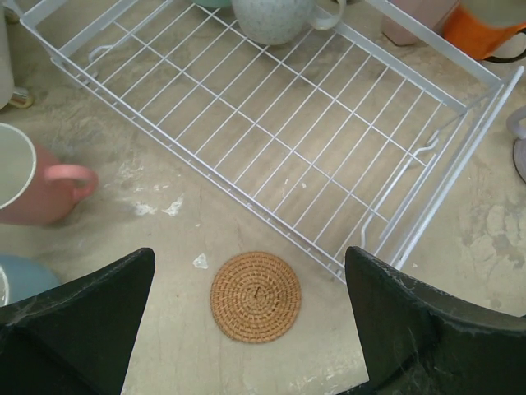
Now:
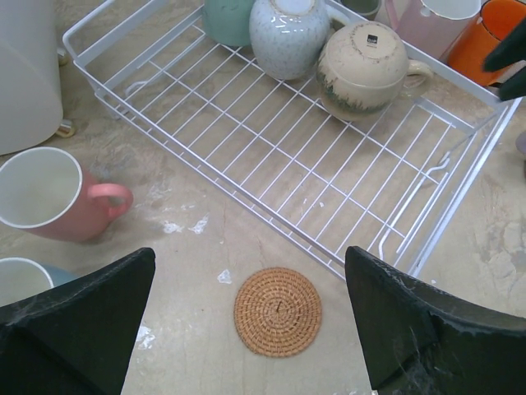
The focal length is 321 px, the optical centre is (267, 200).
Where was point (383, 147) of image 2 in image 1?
[370, 125]
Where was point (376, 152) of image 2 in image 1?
[363, 130]
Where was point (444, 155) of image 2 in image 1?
[432, 135]
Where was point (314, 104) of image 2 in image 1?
[298, 77]
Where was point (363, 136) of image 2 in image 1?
[350, 112]
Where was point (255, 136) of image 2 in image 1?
[233, 110]
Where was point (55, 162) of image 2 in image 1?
[5, 139]
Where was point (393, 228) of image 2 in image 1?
[376, 212]
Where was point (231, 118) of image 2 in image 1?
[207, 91]
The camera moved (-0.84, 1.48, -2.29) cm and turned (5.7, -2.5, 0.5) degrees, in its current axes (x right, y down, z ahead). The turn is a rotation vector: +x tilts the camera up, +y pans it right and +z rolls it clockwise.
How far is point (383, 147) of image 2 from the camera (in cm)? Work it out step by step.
Same point in image 1: (370, 125)
Lens distortion: small
Corrected for the turn = (370, 125) rotated by (-5.7, 2.5, -0.5) degrees = (383, 156)
Disparity in y = 156 - 147 = 9 px, too small to triangulate
Depth ≈ 44.1 cm
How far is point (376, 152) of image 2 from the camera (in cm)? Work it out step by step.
Same point in image 1: (363, 130)
Lens distortion: small
Corrected for the turn = (363, 130) rotated by (-5.7, 2.5, -0.5) degrees = (376, 161)
Disparity in y = 161 - 152 = 9 px, too small to triangulate
Depth ≈ 44.2 cm
